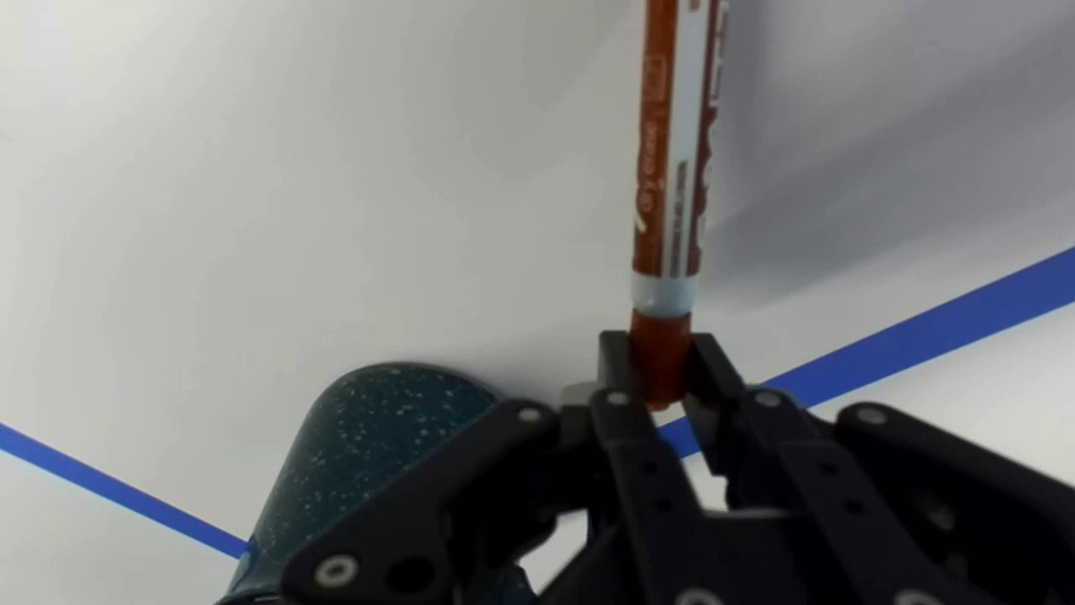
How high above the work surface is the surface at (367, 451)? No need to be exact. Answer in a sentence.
It's 4 cm up.

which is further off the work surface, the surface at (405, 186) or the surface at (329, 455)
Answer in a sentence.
The surface at (329, 455) is higher.

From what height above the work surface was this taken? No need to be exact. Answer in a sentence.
The camera is at 16 cm.

